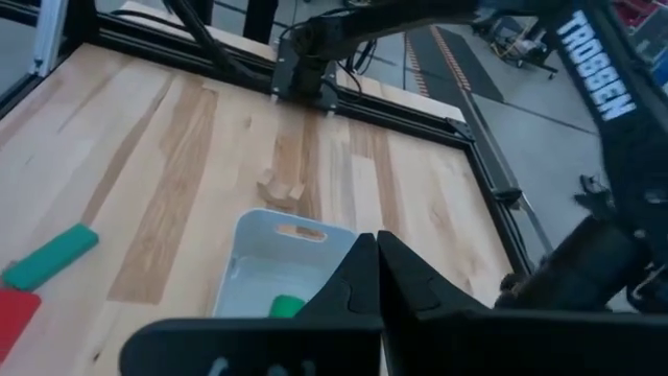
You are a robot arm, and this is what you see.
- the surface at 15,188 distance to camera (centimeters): 34.9
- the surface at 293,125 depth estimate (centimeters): 58.0
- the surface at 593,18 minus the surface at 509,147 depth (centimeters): -248.8
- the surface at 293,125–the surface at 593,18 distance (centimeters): 42.1
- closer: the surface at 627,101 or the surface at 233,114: surface at 627,101
